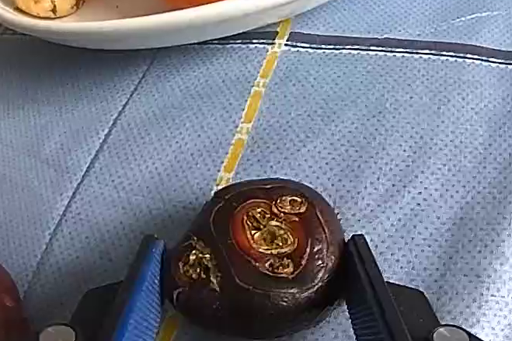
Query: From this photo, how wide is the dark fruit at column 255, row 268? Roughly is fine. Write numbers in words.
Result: four centimetres
